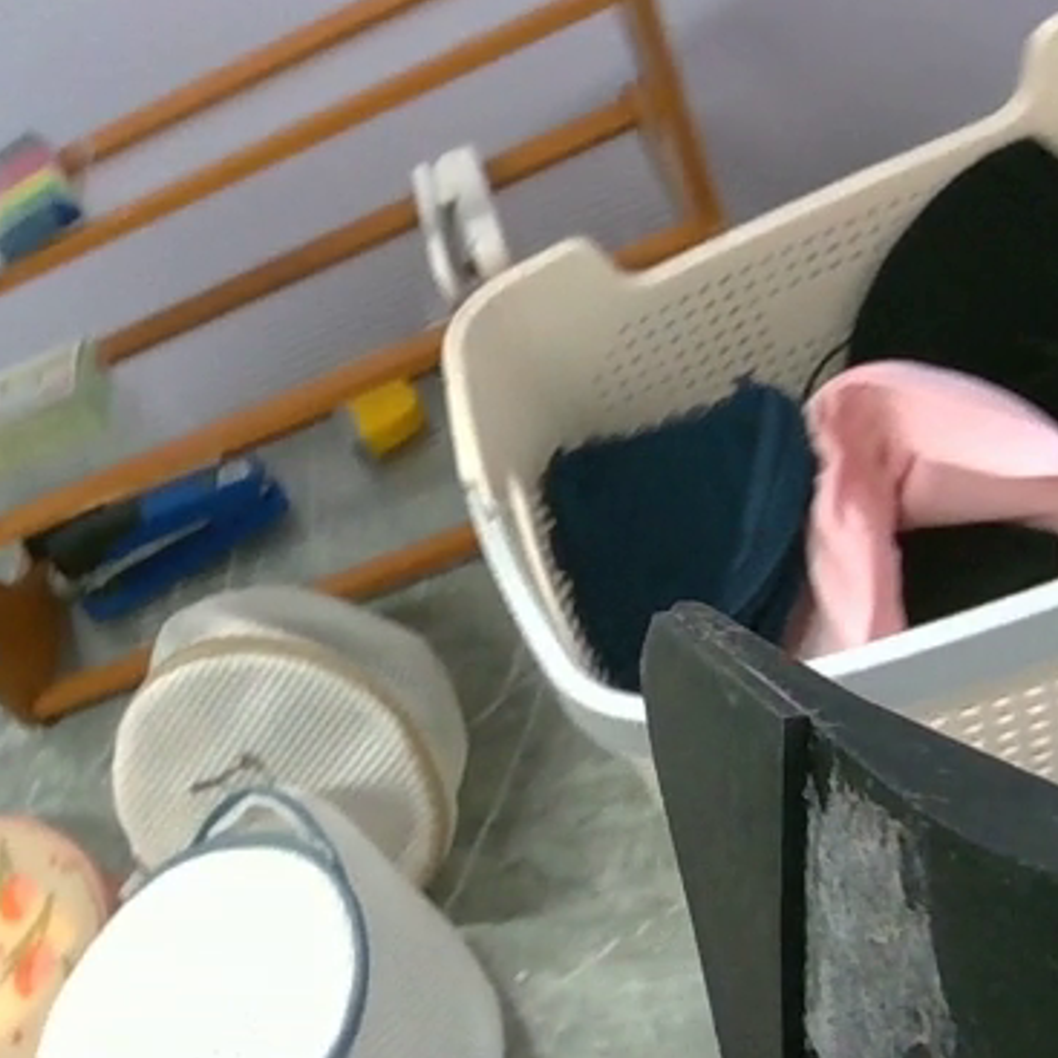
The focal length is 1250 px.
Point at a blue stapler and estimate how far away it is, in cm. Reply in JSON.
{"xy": [145, 540], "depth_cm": 80.2}
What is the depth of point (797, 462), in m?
0.496
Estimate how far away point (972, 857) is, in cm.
7.1
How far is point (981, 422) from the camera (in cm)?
44.4
